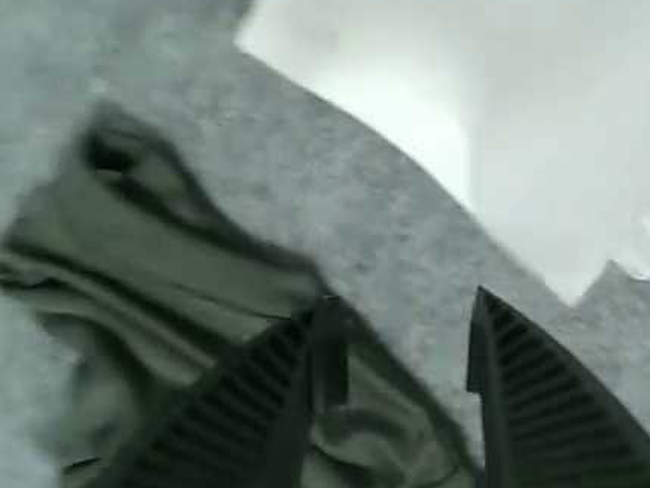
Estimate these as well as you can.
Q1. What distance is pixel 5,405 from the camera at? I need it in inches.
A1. 11.2 in.

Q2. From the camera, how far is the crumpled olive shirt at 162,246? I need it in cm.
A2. 21.2 cm.

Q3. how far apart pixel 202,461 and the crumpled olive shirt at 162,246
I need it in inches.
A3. 5.0 in.

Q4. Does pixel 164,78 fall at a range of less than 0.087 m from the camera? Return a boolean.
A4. False

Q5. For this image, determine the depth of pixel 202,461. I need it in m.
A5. 0.092 m.

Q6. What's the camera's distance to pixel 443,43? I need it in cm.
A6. 18.1 cm.

